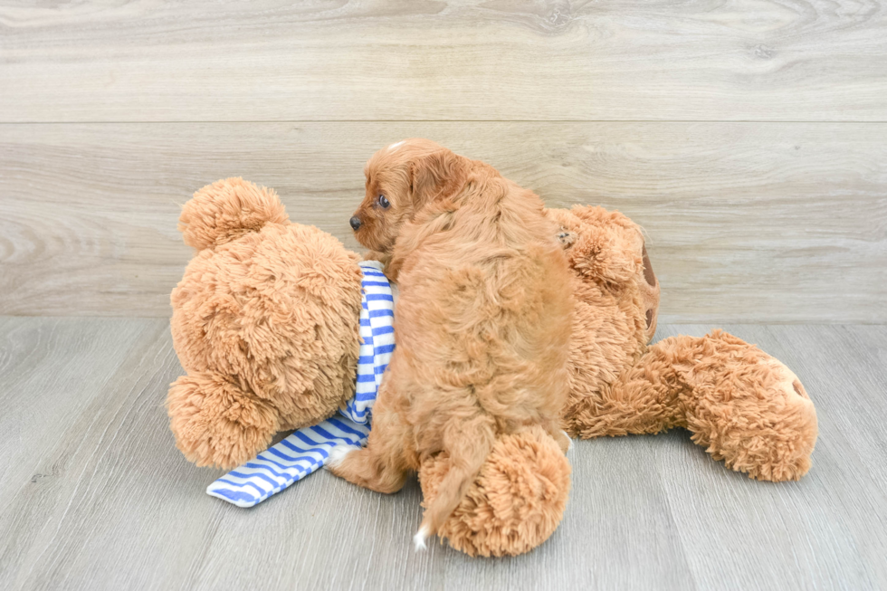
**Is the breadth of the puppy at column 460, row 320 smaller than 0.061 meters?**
No.

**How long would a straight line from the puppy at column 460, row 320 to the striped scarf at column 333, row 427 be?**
About 0.171 meters.

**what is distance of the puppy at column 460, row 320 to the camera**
About 0.484 meters.

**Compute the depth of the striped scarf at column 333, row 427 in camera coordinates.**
About 0.595 meters.

